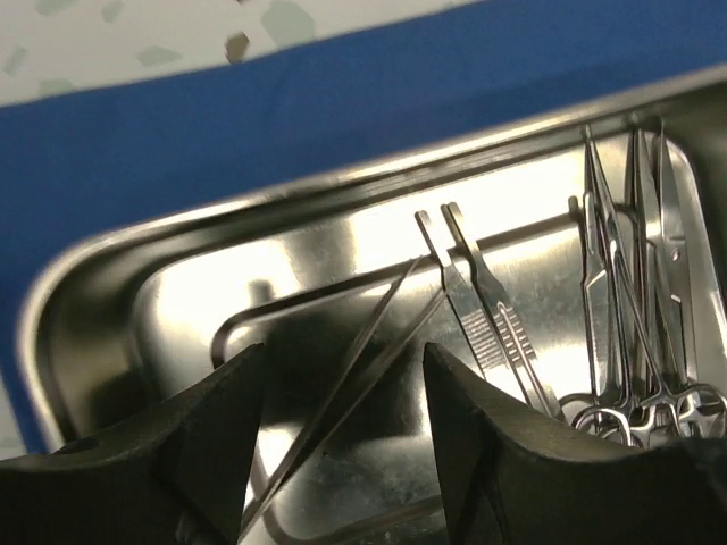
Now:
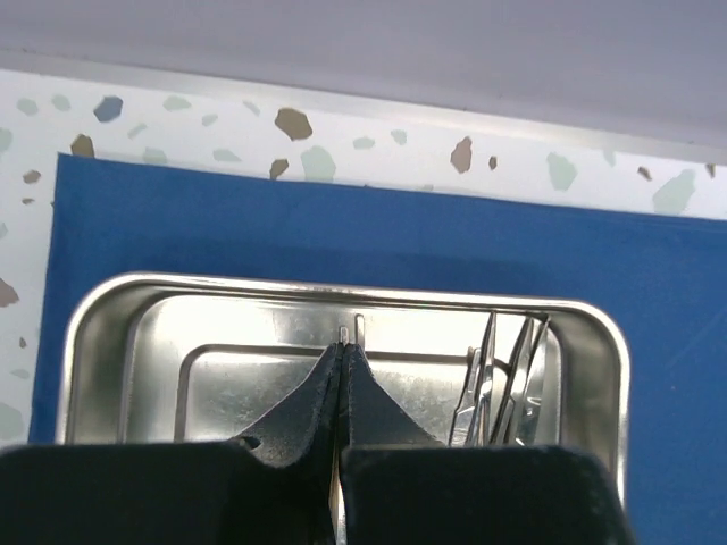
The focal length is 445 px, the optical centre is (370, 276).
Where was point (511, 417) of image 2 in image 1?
[657, 265]
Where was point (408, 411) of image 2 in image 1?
[523, 309]
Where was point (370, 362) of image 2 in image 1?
[454, 263]
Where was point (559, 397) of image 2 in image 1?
[703, 225]
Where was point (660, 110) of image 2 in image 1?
out of view
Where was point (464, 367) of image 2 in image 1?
[574, 226]
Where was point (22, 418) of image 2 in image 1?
hidden
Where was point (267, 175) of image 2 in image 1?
[225, 62]
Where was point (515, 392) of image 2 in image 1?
[651, 235]
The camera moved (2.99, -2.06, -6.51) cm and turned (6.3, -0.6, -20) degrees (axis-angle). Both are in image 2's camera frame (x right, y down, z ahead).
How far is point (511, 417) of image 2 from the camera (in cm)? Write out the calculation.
Same point in image 1: (657, 265)
Lens distortion: small
With the camera's turn undone = (657, 265) rotated by (-6.3, 0.6, 20) degrees = (646, 415)
Shift in x = 646 − 511 = 135 px
Pixels from centre = 646 − 370 = 276 px
Depth = (focal length × move right − pixels from centre × move ahead) / shift = (445 × 2.99 − 276 × (-6.51)) / 135 = (1330.55 − (-1796.76)) / 135 = 3127.31 / 135 = 23.2 cm
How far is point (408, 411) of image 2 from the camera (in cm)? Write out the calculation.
Same point in image 1: (523, 309)
Lens distortion: small
With the camera's turn undone = (523, 309) rotated by (-6.3, 0.6, 20) degrees = (502, 411)
Shift in x = 502 − 408 = 94 px
Pixels from centre = 502 − 370 = 132 px
Depth = (focal length × move right − pixels from centre × move ahead) / shift = (445 × 2.99 − 132 × (-6.51)) / 94 = (1330.55 − (-859.32)) / 94 = 2189.87 / 94 = 23.3 cm
